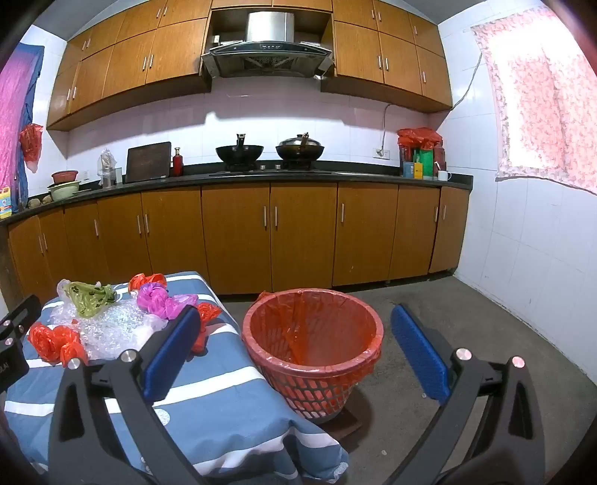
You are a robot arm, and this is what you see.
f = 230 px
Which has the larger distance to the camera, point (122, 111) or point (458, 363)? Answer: point (122, 111)
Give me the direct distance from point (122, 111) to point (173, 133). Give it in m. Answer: about 0.63 m
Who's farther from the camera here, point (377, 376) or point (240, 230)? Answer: point (240, 230)
